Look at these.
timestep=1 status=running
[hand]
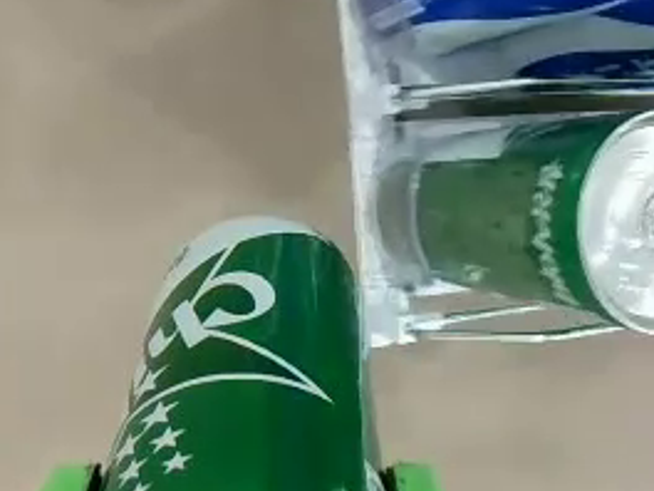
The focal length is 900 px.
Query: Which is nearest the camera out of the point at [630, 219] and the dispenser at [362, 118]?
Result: The point at [630, 219].
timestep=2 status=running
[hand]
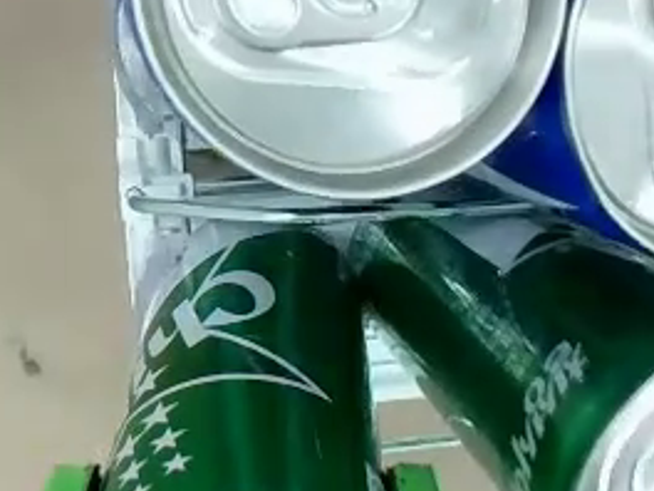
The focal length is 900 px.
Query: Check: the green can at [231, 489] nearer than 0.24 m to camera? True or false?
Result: True.
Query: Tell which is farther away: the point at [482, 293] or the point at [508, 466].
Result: The point at [482, 293].
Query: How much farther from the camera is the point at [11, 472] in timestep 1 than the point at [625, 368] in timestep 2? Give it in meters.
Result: 0.171 m.
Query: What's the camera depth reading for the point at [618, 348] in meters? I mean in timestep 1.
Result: 0.364 m.
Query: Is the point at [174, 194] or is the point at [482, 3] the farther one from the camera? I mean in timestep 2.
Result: The point at [174, 194].
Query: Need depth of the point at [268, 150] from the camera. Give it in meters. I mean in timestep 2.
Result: 0.101 m.
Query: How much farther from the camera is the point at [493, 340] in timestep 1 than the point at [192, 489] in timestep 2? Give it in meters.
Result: 0.234 m.
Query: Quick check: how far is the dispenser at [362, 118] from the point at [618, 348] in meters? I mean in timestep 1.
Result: 0.148 m.
